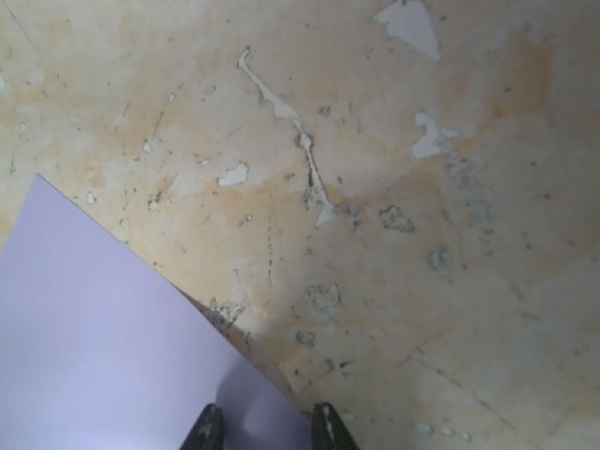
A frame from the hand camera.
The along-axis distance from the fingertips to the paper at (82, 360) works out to 0.9 in.
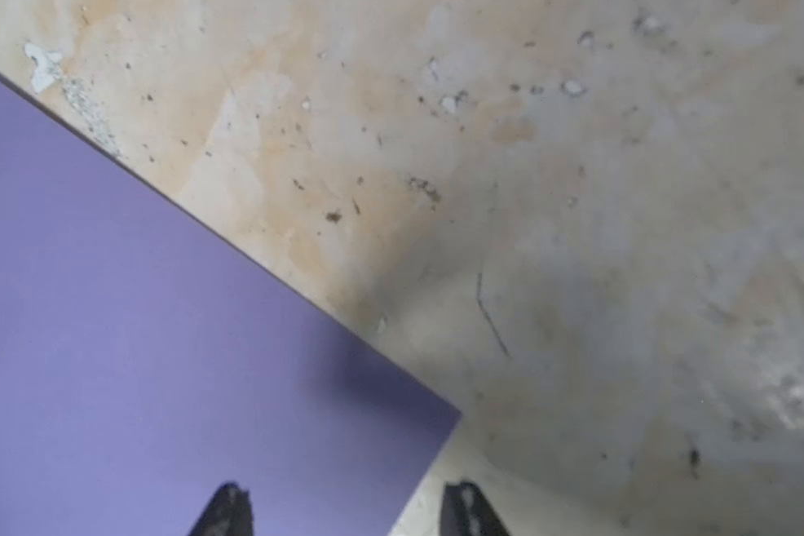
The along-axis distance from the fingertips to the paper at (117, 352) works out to 1.8 in.
